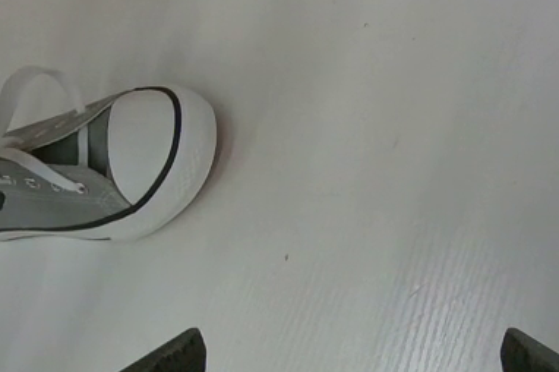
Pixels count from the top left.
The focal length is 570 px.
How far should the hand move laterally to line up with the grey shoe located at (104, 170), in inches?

5.7 inches left

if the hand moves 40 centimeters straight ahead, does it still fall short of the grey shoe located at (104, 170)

no

